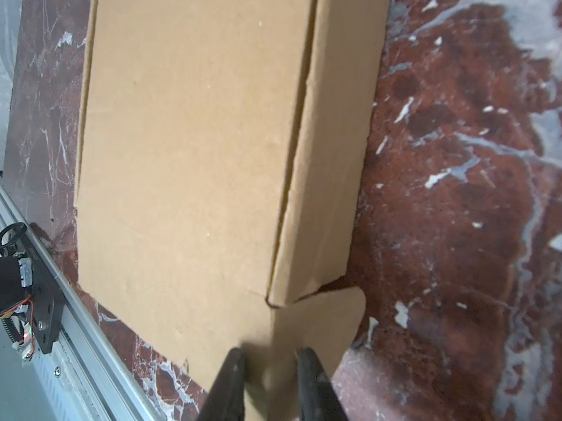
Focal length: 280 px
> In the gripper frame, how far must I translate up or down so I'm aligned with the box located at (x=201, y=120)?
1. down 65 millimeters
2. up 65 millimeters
2
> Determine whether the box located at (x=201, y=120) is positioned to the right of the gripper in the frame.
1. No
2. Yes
1
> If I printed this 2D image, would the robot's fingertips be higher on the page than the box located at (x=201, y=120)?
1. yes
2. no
2
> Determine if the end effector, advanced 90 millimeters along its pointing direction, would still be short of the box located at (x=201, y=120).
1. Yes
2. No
2
